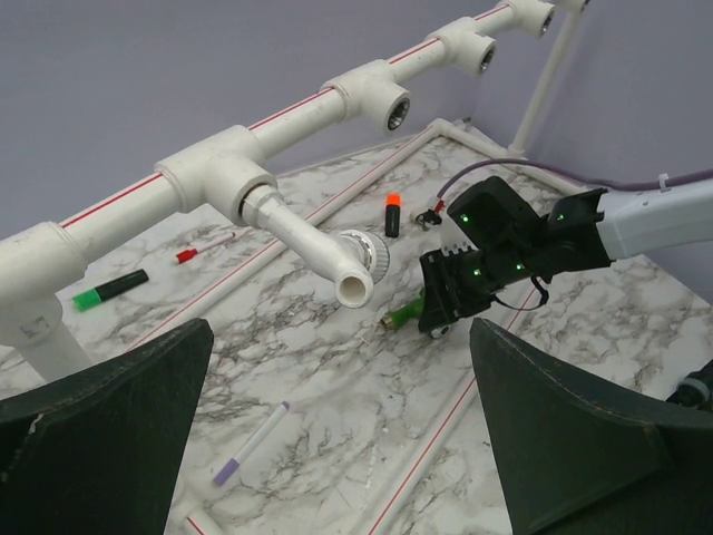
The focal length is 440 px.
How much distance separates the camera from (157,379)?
110 millimetres

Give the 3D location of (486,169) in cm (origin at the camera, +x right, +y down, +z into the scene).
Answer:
(27.7, -22.7, 95.9)

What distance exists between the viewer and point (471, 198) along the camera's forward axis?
1.605 ft

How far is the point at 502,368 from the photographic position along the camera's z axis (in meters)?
0.116

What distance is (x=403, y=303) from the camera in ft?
2.295

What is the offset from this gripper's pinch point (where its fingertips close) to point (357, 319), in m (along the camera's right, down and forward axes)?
(0.002, 0.052, 0.523)

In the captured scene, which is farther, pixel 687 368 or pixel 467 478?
pixel 687 368

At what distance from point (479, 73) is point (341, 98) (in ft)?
0.588

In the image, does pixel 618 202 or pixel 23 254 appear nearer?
pixel 23 254

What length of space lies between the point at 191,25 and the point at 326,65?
0.816 feet

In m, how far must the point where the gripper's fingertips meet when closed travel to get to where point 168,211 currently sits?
0.158

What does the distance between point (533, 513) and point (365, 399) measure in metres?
0.506

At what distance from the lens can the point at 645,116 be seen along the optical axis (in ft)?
2.549

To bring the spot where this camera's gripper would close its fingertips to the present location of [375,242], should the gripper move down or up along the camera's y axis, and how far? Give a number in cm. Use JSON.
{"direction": "up", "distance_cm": 3.8}

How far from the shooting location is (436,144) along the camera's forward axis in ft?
3.301

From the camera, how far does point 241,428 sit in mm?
548

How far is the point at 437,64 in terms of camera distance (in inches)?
16.17

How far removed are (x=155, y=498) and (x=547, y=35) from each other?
1.019 m

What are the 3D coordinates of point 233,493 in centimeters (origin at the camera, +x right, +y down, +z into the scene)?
(-14.6, 25.4, 49.9)

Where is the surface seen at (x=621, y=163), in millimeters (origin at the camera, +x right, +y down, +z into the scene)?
(511, -215, 847)

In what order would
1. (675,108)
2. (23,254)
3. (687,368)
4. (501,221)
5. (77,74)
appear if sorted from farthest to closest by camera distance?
1. (675,108)
2. (687,368)
3. (77,74)
4. (501,221)
5. (23,254)

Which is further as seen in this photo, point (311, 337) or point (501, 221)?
point (311, 337)

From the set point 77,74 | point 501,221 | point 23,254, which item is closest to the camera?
point 23,254

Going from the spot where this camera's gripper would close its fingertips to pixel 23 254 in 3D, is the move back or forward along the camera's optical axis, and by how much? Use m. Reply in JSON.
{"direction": "forward", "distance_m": 0.054}

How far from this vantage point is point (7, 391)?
0.551 m

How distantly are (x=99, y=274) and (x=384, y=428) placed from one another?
49.9 cm

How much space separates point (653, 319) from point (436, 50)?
602 mm
